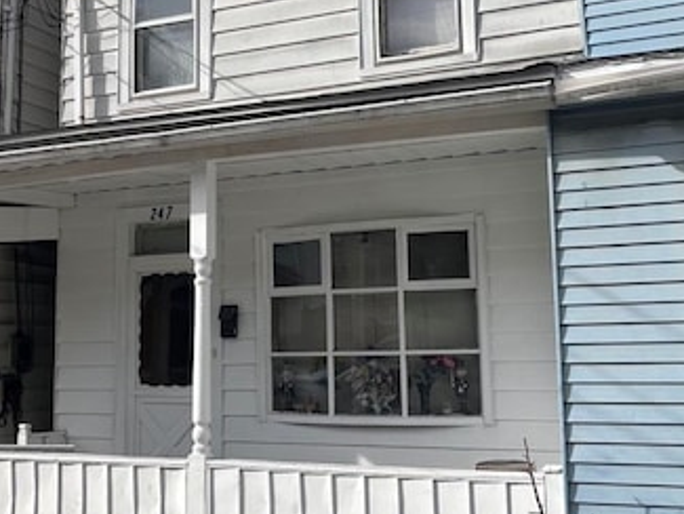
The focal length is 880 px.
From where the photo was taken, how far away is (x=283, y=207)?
775 cm

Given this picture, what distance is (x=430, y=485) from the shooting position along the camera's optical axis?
5.71m

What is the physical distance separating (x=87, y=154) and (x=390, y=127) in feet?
7.66

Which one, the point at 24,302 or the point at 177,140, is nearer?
the point at 177,140

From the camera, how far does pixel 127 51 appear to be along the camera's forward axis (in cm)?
825

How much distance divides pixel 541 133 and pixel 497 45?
1.21m

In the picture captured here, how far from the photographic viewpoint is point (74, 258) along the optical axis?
28.2ft

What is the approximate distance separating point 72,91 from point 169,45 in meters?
1.11

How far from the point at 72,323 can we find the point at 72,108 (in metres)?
2.09

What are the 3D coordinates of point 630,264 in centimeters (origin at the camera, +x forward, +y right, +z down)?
(544, 178, 4)

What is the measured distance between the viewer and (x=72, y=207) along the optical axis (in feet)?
28.3

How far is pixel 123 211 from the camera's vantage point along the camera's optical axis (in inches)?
333

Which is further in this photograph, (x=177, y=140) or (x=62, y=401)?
(x=62, y=401)

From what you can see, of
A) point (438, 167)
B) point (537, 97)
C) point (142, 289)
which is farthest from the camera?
point (142, 289)

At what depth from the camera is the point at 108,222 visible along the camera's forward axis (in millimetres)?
8513

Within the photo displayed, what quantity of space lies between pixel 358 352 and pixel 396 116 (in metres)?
2.49

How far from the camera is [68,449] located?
7655 mm

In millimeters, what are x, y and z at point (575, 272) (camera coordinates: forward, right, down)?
(5570, 1480, 96)

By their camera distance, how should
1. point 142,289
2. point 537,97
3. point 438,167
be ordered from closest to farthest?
point 537,97
point 438,167
point 142,289

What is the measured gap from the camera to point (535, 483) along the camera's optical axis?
547 centimetres

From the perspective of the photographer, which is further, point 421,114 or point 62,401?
point 62,401

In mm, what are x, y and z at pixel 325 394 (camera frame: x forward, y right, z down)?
(7530, -145, 1171)

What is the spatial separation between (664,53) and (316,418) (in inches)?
160
